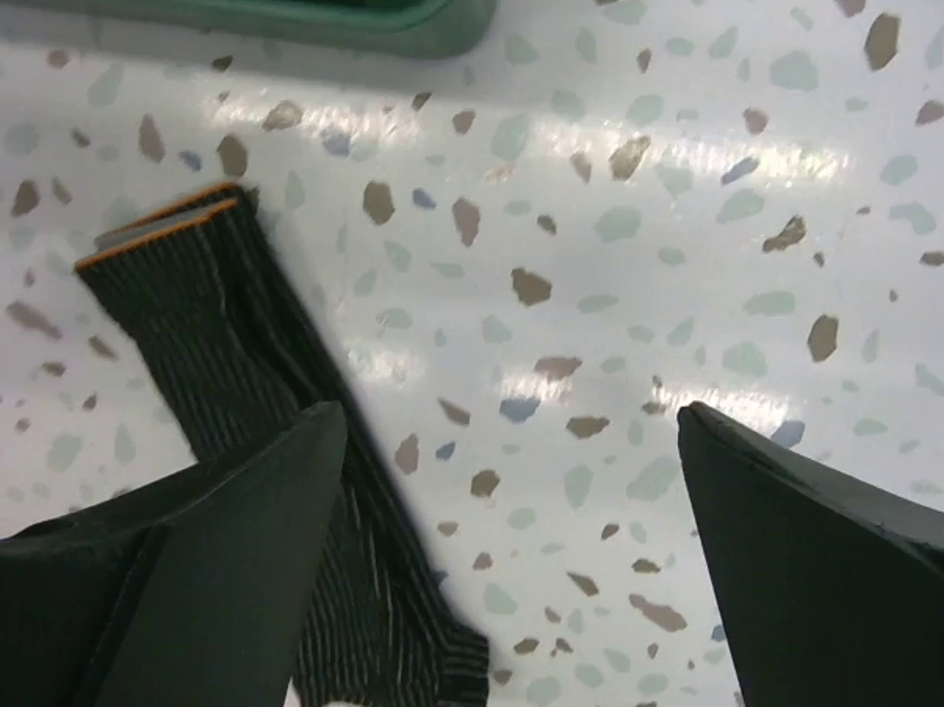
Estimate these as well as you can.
the fabric at <196, 288> offset from gripper (L/R): left: 0.133 m
forward reach from the fingertips to the fabric at <196, 288>: 0.100 m
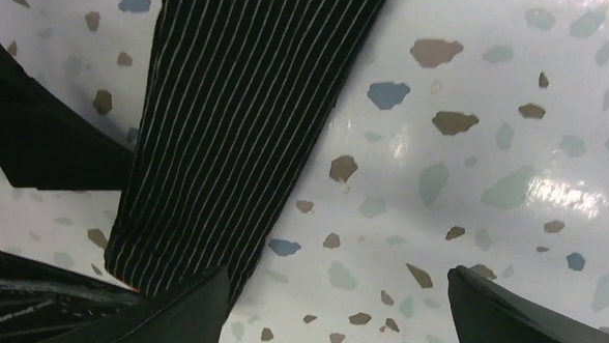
the fabric at <256, 48> offset from gripper (L/R): left: 0.036 m
forward reach from the fingertips to the fabric at <256, 48>: 0.097 m
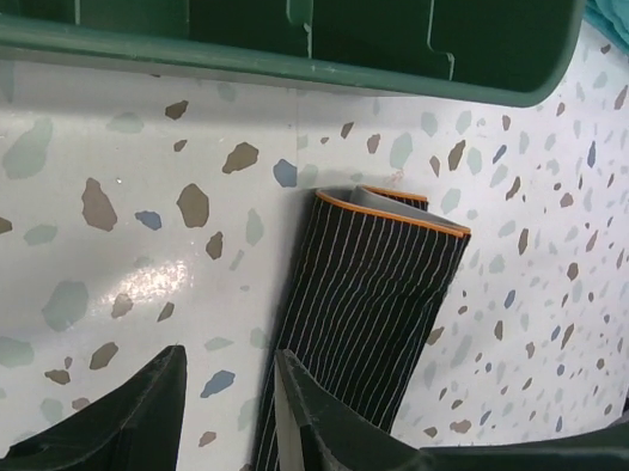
the fabric at <373, 273> offset from gripper (L/R): right: 0.067 m
forward reach from the fingertips to the orange-edged hem at <458, 231>: 0.088 m
